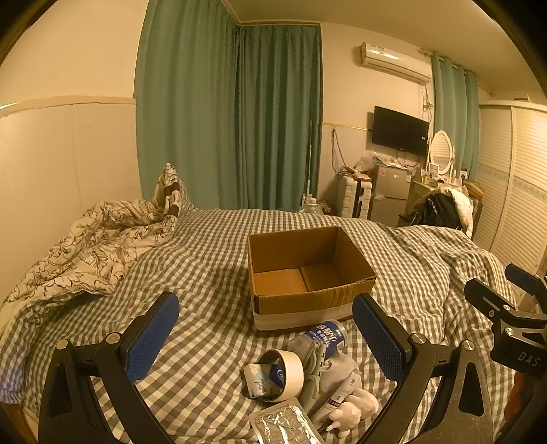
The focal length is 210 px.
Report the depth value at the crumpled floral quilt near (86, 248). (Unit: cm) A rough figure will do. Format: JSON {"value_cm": 44}
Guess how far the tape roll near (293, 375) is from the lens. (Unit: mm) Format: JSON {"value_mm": 222}
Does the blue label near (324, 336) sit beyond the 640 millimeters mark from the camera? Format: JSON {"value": false}
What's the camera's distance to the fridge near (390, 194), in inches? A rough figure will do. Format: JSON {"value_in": 69}
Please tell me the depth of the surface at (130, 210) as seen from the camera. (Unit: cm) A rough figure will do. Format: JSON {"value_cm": 57}
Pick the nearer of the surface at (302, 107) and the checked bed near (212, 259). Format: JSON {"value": "checked bed near (212, 259)"}
